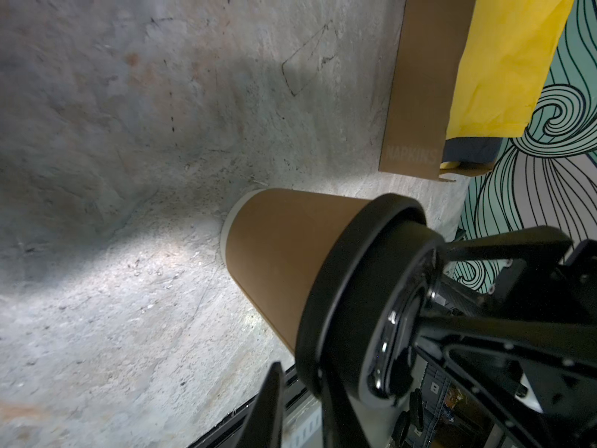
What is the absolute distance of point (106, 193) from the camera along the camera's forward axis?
0.357 feet

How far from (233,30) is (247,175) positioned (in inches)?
2.70

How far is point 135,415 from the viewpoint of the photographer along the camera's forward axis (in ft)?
0.47

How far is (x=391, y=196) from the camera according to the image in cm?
9.5

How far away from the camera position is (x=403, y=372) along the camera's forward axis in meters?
0.11

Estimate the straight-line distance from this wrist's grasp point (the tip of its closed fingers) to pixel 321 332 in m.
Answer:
0.03

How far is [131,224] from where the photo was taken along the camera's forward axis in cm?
11.8

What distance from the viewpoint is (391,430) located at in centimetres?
62.1

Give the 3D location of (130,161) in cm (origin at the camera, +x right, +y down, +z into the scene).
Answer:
(-7.5, -2.6, 11.2)

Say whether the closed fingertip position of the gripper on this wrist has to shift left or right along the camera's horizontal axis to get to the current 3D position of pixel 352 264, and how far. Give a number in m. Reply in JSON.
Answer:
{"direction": "right", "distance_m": 0.019}

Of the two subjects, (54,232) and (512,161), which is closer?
(54,232)

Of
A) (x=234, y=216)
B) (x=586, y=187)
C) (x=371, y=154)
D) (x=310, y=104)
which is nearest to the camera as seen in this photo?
(x=234, y=216)

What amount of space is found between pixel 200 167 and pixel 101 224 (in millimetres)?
50

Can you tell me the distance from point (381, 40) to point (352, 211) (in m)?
0.18

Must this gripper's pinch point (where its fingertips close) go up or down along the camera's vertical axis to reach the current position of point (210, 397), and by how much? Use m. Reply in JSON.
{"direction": "down", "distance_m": 0.065}

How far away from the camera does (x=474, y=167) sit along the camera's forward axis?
357 millimetres

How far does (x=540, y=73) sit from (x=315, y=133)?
30.6 cm

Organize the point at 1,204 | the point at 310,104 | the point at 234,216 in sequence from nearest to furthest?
the point at 1,204, the point at 234,216, the point at 310,104

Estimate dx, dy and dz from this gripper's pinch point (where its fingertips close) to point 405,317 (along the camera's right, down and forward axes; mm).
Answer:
(42, -20, 2)

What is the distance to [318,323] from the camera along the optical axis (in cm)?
8.1

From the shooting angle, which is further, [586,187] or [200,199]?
[586,187]

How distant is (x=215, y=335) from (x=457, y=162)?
371 mm

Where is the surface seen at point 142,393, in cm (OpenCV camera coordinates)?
(-9.1, 9.2, 14.3)

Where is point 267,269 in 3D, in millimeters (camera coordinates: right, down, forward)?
(-13, 19, 109)

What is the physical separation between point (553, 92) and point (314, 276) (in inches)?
24.80

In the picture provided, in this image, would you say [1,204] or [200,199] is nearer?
[1,204]

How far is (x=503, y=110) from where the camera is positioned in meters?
0.30
